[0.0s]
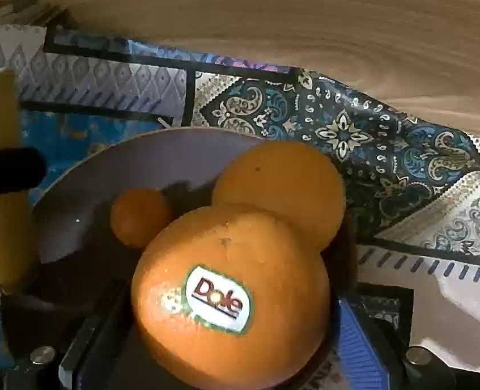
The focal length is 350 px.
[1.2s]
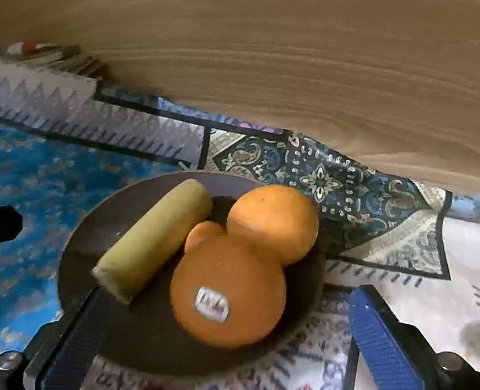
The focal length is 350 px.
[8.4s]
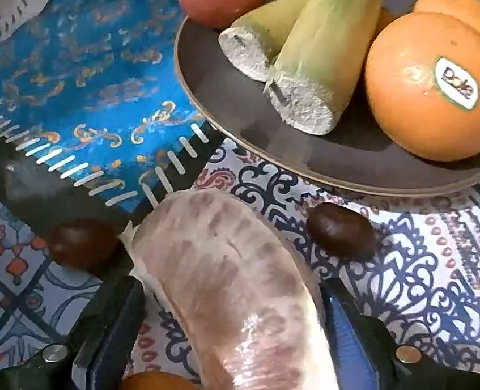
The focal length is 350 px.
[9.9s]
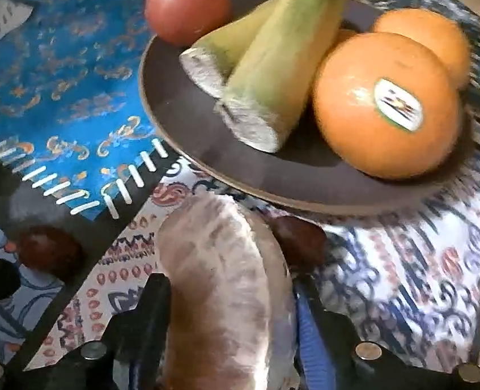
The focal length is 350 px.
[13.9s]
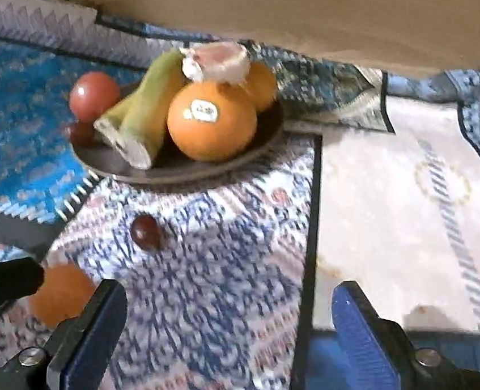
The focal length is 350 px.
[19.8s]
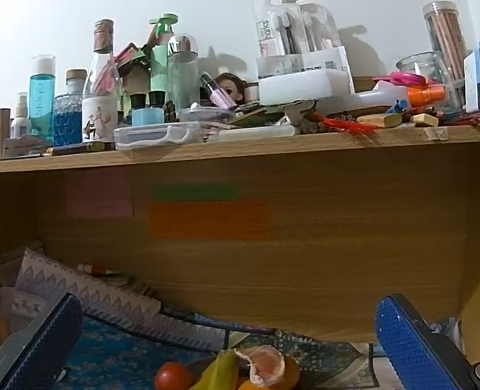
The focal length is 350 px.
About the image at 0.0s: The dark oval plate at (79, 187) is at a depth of twenty-two centimetres.
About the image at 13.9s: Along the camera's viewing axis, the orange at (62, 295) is fifteen centimetres out.
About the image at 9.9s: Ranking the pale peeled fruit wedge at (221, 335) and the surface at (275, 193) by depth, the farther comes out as the surface at (275, 193).
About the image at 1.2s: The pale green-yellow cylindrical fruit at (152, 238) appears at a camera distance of twenty-four centimetres.
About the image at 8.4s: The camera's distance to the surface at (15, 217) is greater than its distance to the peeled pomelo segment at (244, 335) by four centimetres.
